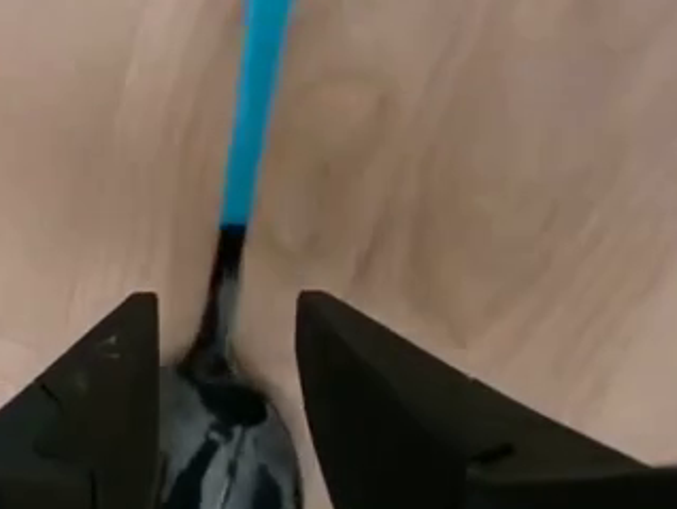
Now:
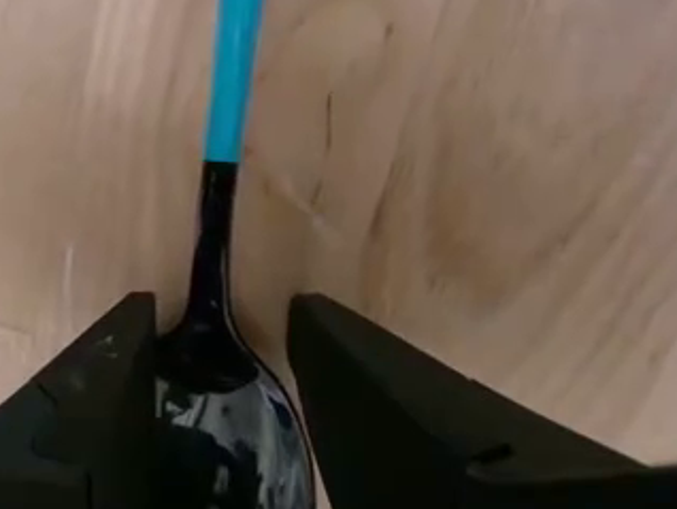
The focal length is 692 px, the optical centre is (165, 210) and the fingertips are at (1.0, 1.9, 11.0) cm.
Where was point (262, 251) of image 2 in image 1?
[265, 296]
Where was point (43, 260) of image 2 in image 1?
[67, 293]
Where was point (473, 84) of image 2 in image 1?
[452, 150]
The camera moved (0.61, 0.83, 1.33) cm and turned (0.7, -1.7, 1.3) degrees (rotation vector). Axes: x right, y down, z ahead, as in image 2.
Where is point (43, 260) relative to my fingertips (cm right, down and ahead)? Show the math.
Match in image 1: (67, 293)
Lens distortion: small
Corrected for the turn = (67, 293) rotated by (-0.7, 1.7, -1.3) degrees = (90, 303)
Parallax in x = 90 - 43 = 47 px
Pixels from centre = 90 - 165 = -75 px
Depth = (focal length * move right - pixels from centre * move ahead) / parallax = (692 * 0.61 - (-75) * 1.33) / 47 = (422.12 - (-99.75)) / 47 = 521.87 / 47 = 11.1 cm
Right of the camera = (x - centre x) * depth / focal length = (43 - 165) * 11.1 / 692 = -2.0 cm
Down from the camera = (y - centre y) * depth / focal length = (260 - 210) * 11.1 / 692 = 0.8 cm
Offset = (right, down, depth) - fingertips = (-2.0, 0.8, 11.1) - (1.0, 1.9, 11.0) = (-3.0, -1.1, 0.1) cm
Would the fingertips close on that exact spot? maybe
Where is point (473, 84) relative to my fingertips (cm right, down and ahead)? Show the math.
Match in image 1: (452, 150)
Lens distortion: small
Corrected for the turn = (452, 150) rotated by (-0.7, 1.7, -1.3) degrees = (475, 151)
Parallax in y = 151 - 84 = 67 px
Pixels from centre = 151 - 210 = -59 px
Depth = (focal length * move down - pixels from centre * move ahead) / parallax = (692 * 0.83 - (-59) * 1.33) / 67 = (574.36 - (-78.47)) / 67 = 652.83 / 67 = 9.7 cm
Right of the camera = (x - centre x) * depth / focal length = (473 - 165) * 9.7 / 692 = 4.3 cm
Down from the camera = (y - centre y) * depth / focal length = (84 - 210) * 9.7 / 692 = -1.8 cm
Offset = (right, down, depth) - fingertips = (4.3, -1.8, 9.7) - (1.0, 1.9, 11.0) = (3.3, -3.7, -1.3) cm
Would the fingertips close on that exact spot? no
